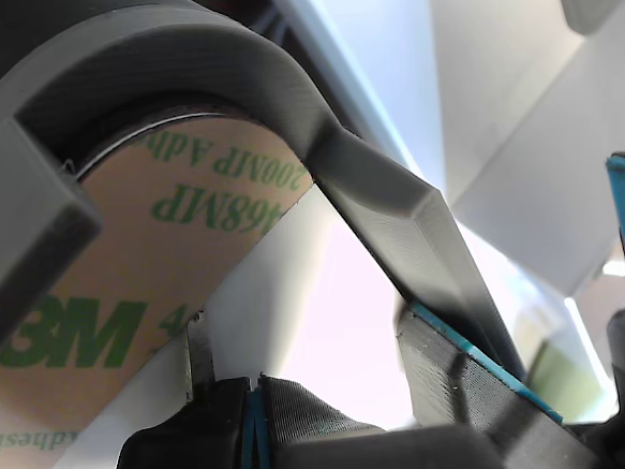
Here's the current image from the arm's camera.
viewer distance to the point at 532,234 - 31.4 cm
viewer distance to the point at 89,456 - 11.2 cm
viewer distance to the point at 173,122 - 9.0 cm
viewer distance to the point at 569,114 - 32.9 cm
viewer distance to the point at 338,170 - 11.6 cm
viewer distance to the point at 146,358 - 10.9 cm
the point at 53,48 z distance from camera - 8.6 cm
